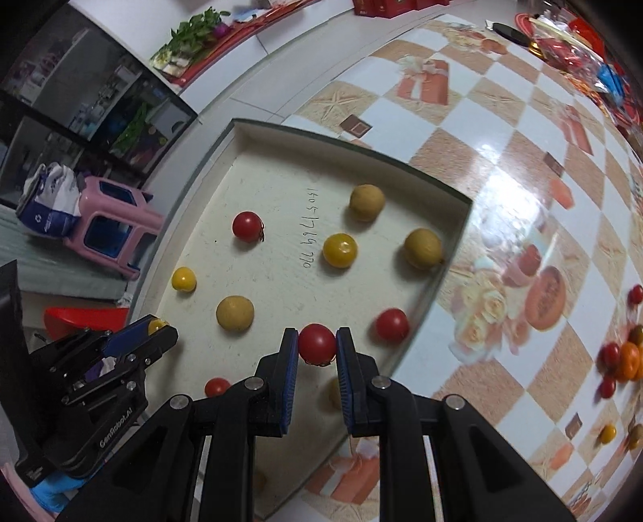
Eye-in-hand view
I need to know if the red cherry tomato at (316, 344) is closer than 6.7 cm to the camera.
no
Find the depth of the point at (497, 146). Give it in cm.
15.6 cm
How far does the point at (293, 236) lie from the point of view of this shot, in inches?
7.2 in
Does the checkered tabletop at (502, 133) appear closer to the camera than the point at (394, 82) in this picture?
yes
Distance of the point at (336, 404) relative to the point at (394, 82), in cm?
29.4 cm
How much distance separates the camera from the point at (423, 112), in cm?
17.9 cm
